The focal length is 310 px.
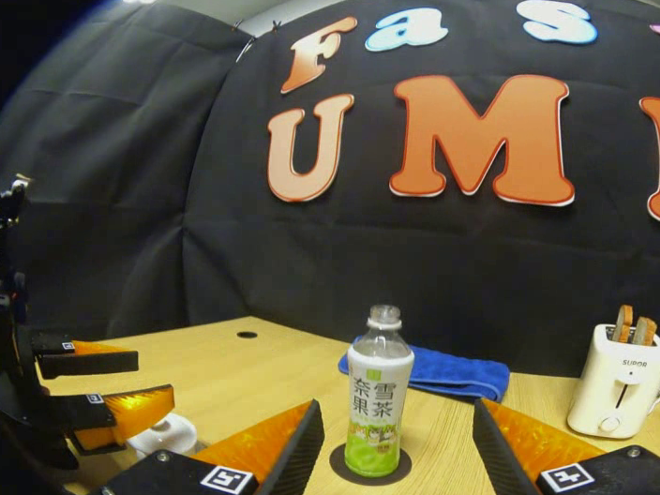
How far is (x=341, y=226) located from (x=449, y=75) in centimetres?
47.6

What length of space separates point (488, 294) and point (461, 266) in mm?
82

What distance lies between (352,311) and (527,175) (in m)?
0.496

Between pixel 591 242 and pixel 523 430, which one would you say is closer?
pixel 523 430

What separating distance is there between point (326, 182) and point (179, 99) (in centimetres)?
78.5

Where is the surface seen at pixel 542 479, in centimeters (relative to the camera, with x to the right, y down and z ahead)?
(5.9, 8.0, 4.6)

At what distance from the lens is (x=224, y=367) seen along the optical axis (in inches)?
19.76

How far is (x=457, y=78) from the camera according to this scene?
20.59 inches

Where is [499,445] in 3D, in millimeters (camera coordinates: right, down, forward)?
(61, 88, 78)

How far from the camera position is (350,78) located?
694 mm

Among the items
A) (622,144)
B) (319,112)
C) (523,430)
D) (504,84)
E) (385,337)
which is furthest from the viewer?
(319,112)

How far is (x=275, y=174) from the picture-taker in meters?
0.803

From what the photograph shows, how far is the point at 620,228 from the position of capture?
0.337 metres

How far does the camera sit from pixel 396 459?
22.7 cm

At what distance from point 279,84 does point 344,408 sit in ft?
3.260

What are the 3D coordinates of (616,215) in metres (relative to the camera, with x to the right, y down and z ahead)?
(0.487, -0.083, 0.340)

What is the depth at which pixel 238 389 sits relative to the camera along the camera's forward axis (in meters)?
0.421

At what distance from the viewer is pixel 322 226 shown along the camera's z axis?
723mm

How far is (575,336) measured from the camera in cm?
39.2

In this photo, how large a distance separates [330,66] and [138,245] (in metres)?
0.904

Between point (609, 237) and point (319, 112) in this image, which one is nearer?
point (609, 237)

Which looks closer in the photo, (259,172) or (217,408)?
(217,408)

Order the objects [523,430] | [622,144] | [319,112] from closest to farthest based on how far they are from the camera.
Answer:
[523,430] → [622,144] → [319,112]
